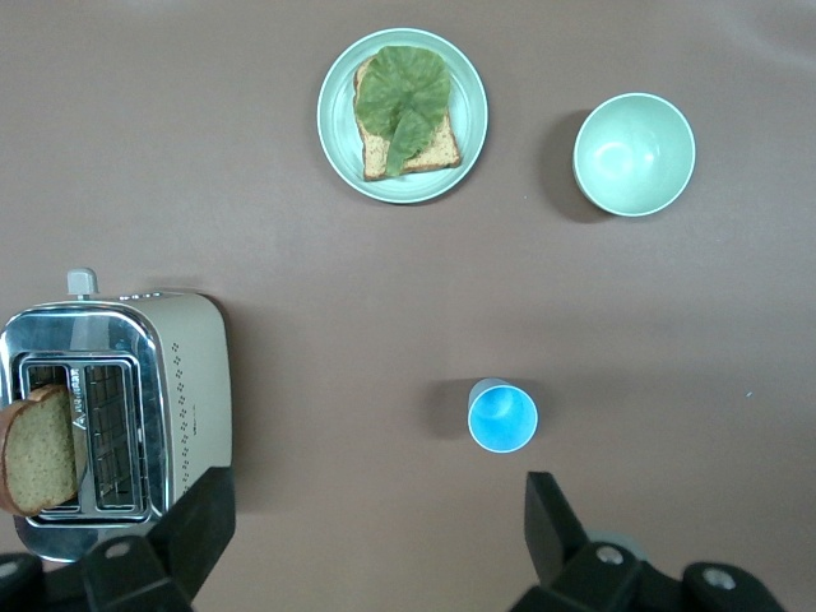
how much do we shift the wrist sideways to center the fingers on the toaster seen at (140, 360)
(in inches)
Left 9.3 inches.
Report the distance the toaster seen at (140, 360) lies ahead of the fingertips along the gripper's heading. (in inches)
~11.1 inches.
